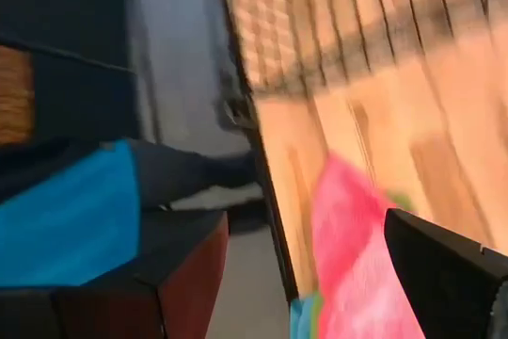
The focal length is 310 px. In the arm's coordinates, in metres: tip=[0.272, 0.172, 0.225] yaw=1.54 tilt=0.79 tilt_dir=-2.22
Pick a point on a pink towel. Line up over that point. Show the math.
Pink towel: pixel (360, 264)
Going straight down, the gripper lands at: (449, 201)
Error right in the image: about -0.073 m
Error up in the image: about -0.062 m
Image right, in the arm's axes = (cos(yaw), sin(yaw)) = (cos(1.54), sin(1.54)) = (0.031, 1.000)
Image up, in the arm's axes = (-sin(yaw), cos(yaw)) = (-1.000, 0.031)
Move = error right * image right + error up * image up = -0.073 * (0.031, 1.000) + (-0.062) * (-1.000, 0.031) = (0.060, -0.075) m
New position = tip + move = (0.272, 0.172) + (0.060, -0.075) = (0.332, 0.097) m
Length of the move = sqrt(0.060^2 + (-0.075)^2) = 0.096 m
Already lined up (within 0.02 m)? 0.096 >= 0.02, so no
